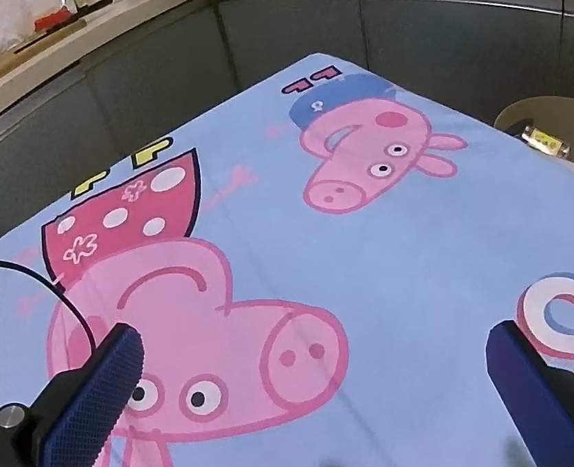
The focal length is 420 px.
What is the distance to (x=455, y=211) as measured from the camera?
32.6 cm

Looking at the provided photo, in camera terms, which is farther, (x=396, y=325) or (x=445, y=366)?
(x=396, y=325)

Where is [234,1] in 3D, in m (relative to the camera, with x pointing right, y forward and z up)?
(-0.129, 0.871, 0.535)

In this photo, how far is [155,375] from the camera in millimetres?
279

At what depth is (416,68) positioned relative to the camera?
2.412 ft

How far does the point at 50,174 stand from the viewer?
70.7cm

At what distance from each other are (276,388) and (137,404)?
0.325 feet

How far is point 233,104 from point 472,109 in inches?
18.53

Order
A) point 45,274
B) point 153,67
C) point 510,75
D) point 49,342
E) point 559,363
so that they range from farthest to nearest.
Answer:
point 153,67 → point 510,75 → point 45,274 → point 49,342 → point 559,363

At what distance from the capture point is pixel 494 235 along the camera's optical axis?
0.300m

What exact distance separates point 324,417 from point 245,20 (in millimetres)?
902

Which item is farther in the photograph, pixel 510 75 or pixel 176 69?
pixel 176 69

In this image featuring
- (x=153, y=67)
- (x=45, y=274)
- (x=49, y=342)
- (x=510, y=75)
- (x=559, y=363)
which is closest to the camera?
(x=559, y=363)

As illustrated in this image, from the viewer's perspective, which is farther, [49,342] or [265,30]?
[265,30]

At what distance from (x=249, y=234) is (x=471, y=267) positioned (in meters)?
0.182

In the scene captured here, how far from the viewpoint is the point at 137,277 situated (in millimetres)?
348

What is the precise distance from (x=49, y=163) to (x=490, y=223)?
73.6 centimetres

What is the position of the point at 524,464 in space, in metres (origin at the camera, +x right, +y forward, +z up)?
(0.132, 0.188, -0.136)

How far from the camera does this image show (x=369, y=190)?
362 millimetres

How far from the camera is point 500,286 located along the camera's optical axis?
271 mm

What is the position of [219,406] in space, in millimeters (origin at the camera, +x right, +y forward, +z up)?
(-44, 255, -112)

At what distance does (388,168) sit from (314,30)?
1.869 feet

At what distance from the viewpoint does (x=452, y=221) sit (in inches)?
12.57
